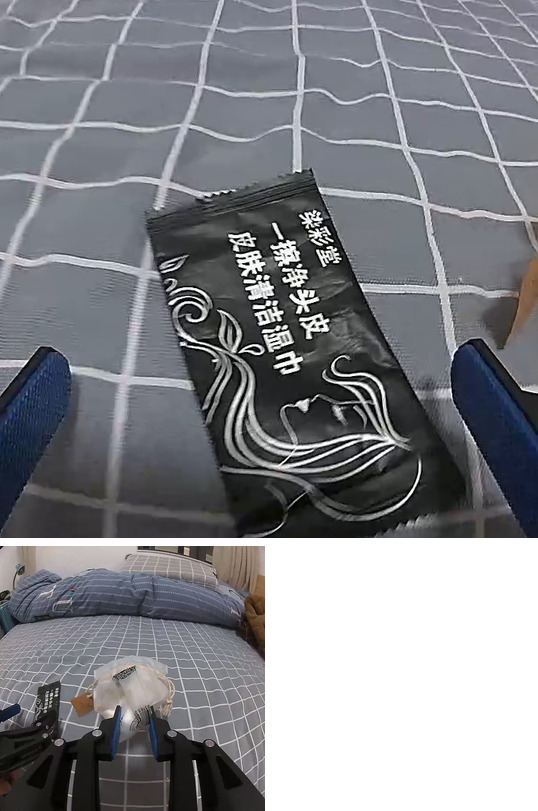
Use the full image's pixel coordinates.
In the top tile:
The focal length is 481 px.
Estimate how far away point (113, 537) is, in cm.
9.9
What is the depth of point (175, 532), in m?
0.102
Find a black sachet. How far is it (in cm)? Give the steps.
Location: (295, 374)
Opposite edges: (194, 395), (384, 336)
Size in pixels = sqrt((384 - 194)**2 + (395 - 336)**2) = 199 px
Actual size ~ 5.6 cm
Depth = focal length * actual size / size in pixels = 481 * 5.6 / 199 = 13.5 cm
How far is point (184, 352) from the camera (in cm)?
13.2
